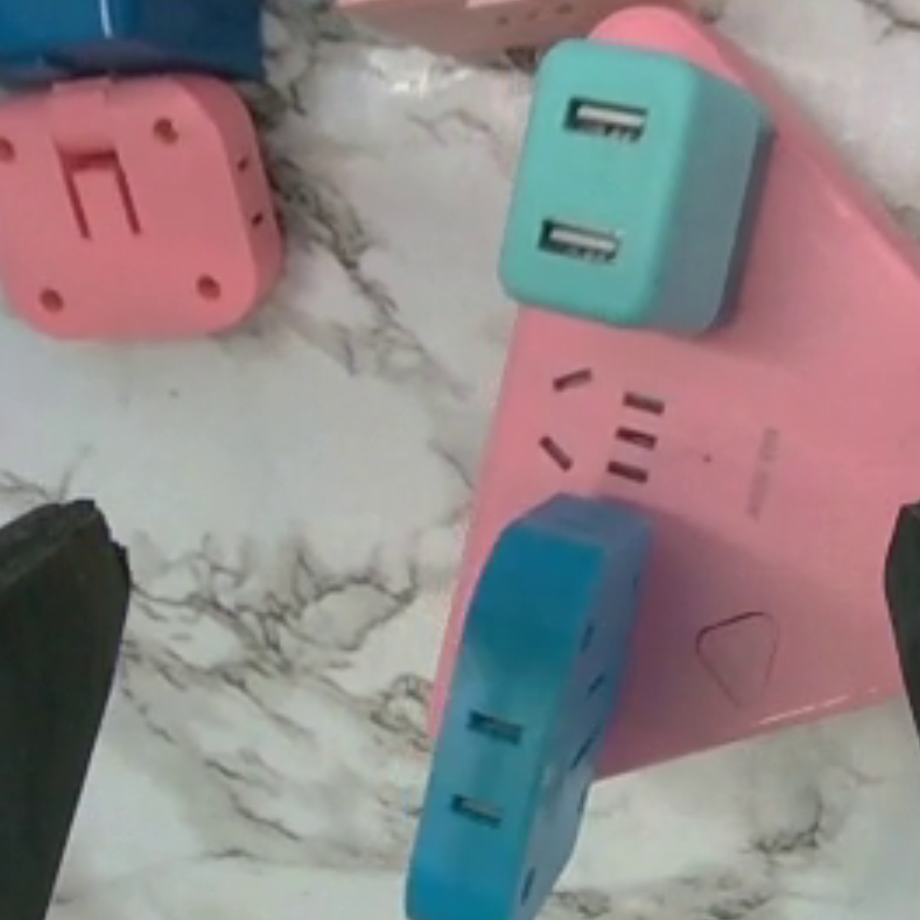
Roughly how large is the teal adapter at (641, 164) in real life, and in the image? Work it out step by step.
True size ~ 3.9 cm
Opposite edges: (606, 323), (666, 53)
Size in the image = sqrt((666 - 606)**2 + (323 - 53)**2) = 277 px
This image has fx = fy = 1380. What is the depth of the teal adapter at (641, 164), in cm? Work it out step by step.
Distance from the camera = focal length * true size / size in the image = 1380 * 3.9 / 277 = 19.4 cm
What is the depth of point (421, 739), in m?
0.32
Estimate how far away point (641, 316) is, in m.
0.20
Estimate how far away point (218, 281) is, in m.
0.30
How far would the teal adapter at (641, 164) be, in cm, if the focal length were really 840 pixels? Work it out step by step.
Distance from the camera = focal length * true size / size in the image = 840 * 3.9 / 277 = 11.8 cm
